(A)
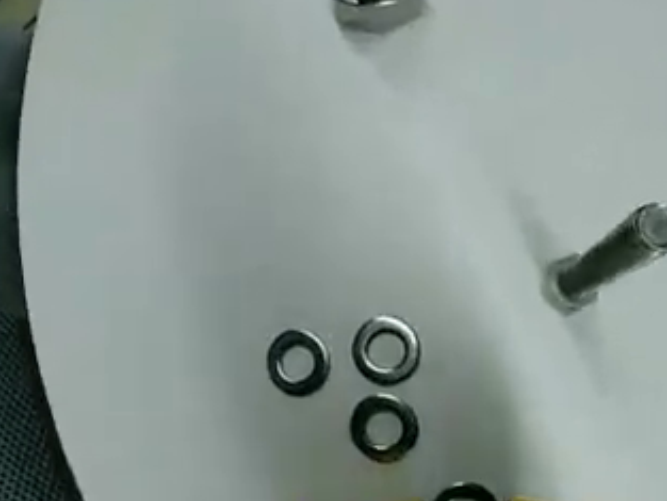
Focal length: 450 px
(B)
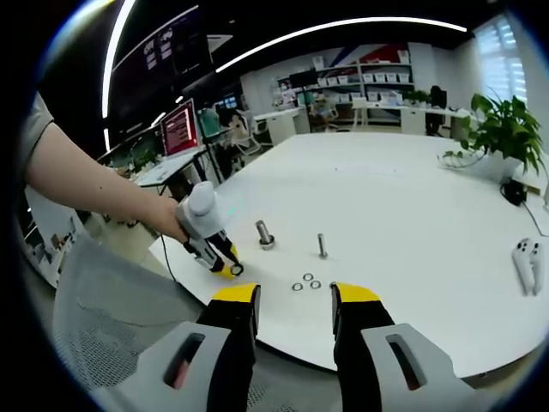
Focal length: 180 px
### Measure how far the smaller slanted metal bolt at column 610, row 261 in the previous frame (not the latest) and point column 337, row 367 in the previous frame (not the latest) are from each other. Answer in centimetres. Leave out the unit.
8

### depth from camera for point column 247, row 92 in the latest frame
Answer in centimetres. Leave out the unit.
574

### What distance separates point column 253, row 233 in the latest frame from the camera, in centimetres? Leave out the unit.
45

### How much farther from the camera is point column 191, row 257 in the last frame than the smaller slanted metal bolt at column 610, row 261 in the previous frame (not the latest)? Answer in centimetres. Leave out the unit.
34

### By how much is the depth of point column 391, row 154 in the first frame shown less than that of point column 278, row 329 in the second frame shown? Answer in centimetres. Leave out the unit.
10

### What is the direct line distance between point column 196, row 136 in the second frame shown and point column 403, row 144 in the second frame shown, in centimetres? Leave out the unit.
100

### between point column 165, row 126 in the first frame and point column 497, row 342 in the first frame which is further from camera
point column 165, row 126 in the first frame

